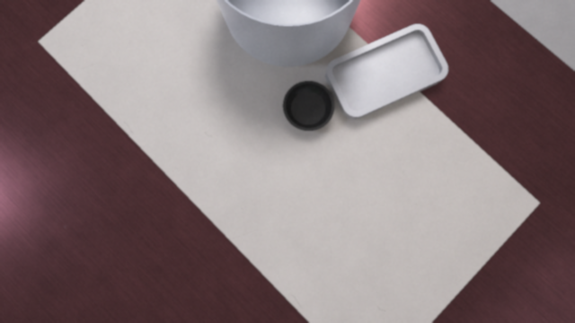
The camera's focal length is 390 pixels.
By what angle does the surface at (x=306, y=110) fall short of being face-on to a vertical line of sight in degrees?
0
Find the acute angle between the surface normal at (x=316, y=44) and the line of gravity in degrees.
87
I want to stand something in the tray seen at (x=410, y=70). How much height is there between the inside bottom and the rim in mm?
10
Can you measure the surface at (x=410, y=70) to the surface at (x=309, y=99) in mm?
139
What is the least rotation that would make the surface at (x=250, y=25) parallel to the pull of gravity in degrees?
1
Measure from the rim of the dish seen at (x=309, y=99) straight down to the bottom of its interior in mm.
11
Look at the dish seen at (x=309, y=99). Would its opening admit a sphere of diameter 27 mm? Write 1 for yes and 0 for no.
1
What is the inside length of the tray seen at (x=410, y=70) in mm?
134
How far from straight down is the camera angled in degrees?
8
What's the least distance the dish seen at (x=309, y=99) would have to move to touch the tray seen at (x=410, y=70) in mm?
5
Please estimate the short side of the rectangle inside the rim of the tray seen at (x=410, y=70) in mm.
68
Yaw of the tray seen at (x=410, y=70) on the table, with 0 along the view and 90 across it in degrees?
65
